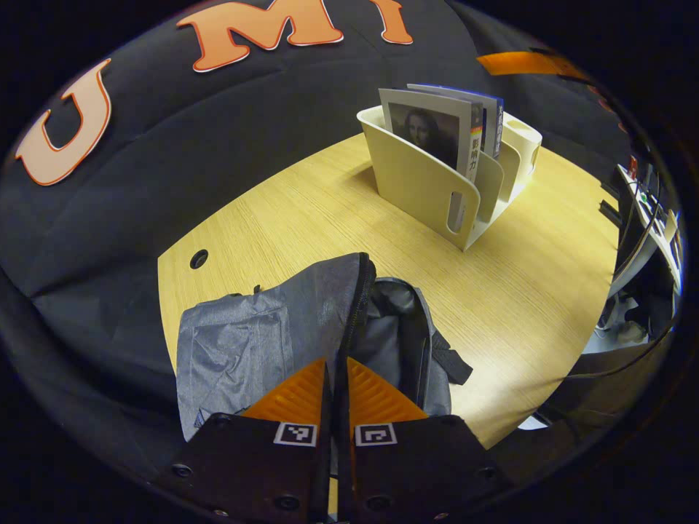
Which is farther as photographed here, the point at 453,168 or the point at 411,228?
the point at 411,228

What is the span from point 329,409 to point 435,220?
343 millimetres

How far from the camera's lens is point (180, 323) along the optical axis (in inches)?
12.61

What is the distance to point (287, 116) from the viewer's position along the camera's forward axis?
459 mm

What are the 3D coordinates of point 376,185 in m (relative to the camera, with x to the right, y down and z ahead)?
(0.059, -0.184, 0.472)

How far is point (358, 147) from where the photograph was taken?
58.6cm

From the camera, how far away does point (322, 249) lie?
397 millimetres

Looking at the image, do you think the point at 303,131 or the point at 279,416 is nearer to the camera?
the point at 279,416

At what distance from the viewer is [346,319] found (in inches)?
5.54

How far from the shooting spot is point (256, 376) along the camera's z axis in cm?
24.9

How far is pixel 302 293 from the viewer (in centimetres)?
30.8

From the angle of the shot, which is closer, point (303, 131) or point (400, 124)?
point (400, 124)

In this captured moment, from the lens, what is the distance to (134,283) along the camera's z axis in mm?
472

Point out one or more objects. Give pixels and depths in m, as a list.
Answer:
- grey schoolbag [246, 335]: 0.291 m
- wooden table [523, 276]: 0.291 m
- cream bookshelf [428, 185]: 0.306 m

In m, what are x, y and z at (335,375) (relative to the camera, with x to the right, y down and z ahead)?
(-0.007, 0.070, 0.113)

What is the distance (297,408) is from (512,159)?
45.5cm

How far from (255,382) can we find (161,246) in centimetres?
51.9

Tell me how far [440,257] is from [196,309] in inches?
16.43
